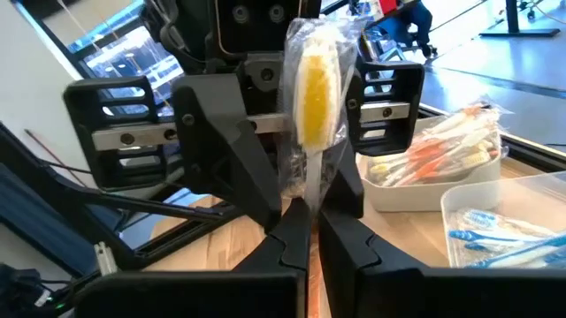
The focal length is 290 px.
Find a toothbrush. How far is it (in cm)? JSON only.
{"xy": [317, 83], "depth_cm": 8.2}
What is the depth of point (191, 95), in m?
0.12
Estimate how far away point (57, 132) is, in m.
3.09
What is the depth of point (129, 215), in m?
3.20
